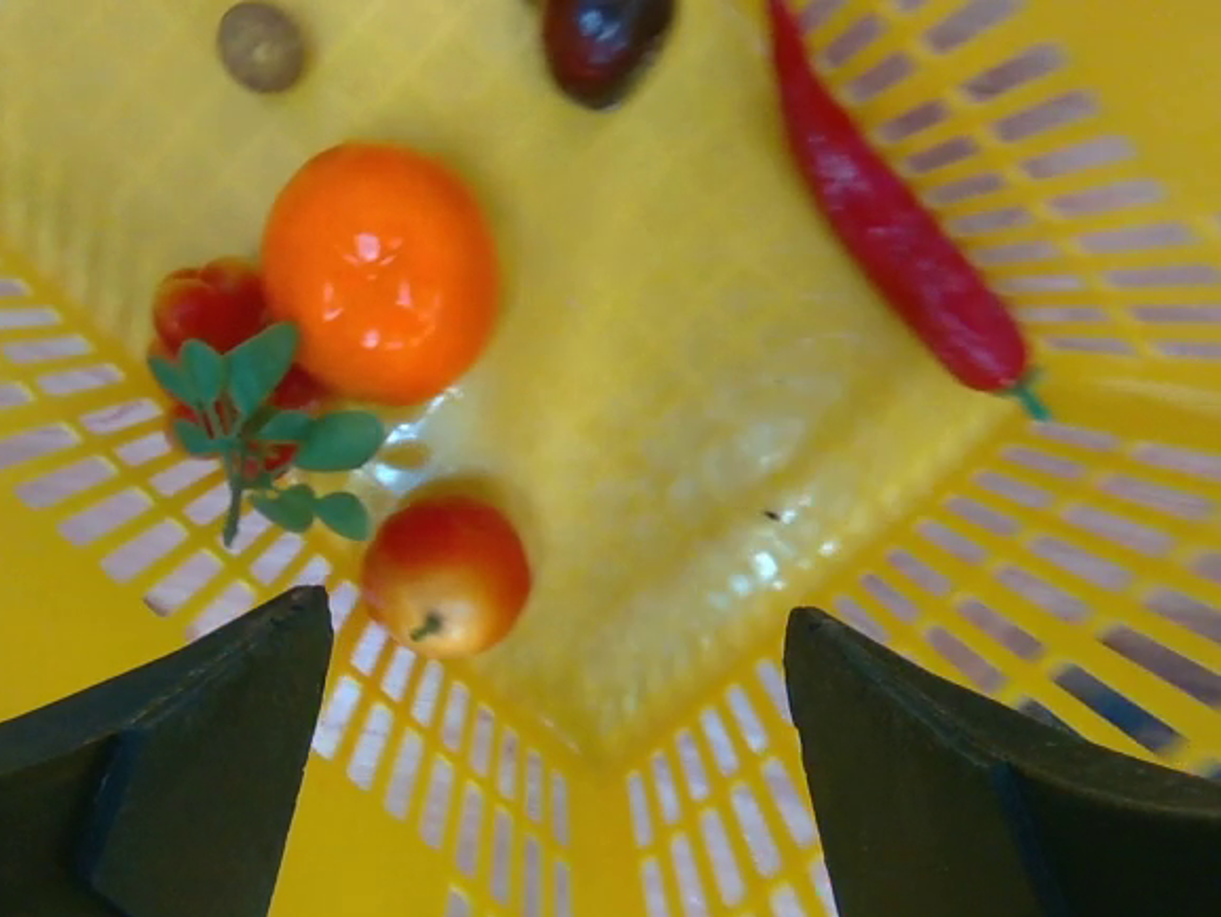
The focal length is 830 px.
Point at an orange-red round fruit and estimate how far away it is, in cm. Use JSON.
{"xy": [379, 241], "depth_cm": 25.5}
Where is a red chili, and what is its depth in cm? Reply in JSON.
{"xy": [886, 227], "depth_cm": 28.9}
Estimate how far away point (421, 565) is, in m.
0.29
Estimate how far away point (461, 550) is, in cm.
29.1
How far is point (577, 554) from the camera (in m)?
0.34
